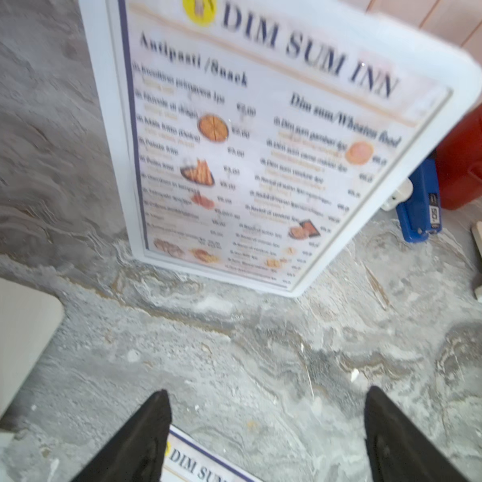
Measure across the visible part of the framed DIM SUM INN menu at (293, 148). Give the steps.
Real size ≈ 17.3 cm
Endpoints: (109, 148), (432, 148)
Apparent size = 432 - 109 = 323 px
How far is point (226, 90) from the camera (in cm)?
12.5
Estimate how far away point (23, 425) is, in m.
0.21
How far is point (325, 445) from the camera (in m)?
0.25
